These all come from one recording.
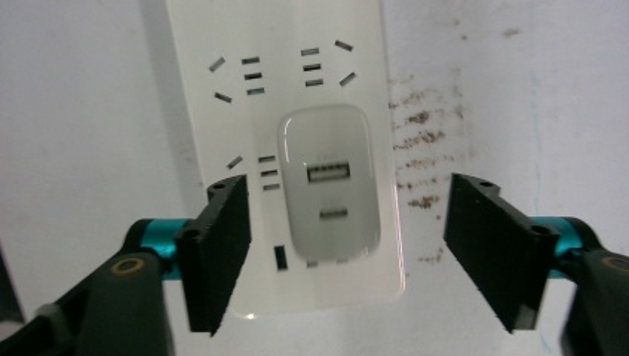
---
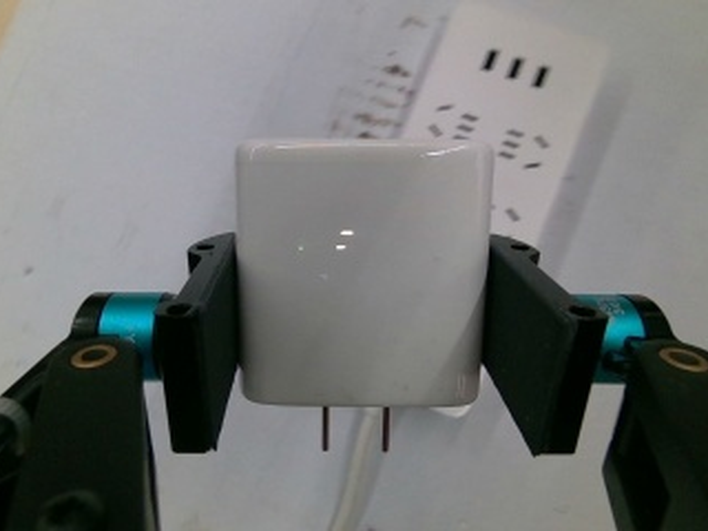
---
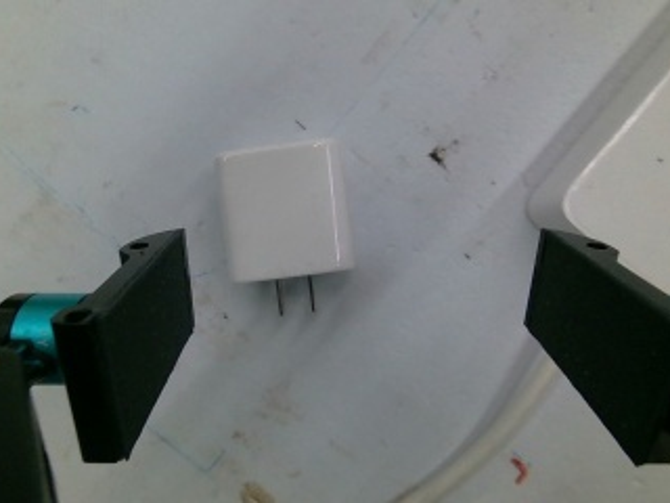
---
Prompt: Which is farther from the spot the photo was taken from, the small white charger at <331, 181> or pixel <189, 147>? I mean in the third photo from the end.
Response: pixel <189, 147>

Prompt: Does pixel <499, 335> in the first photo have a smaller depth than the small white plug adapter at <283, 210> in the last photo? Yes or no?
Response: no

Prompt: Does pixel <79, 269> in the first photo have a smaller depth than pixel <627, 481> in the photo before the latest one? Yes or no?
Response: no

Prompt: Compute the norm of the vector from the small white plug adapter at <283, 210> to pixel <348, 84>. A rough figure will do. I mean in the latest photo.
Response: approx. 6cm

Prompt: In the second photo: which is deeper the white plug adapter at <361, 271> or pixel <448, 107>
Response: pixel <448, 107>

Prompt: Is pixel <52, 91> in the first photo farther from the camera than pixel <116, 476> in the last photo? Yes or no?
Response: no

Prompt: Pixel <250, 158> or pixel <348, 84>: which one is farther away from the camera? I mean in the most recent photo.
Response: pixel <348, 84>

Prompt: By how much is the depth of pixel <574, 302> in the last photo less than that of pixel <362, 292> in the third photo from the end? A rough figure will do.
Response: 6cm

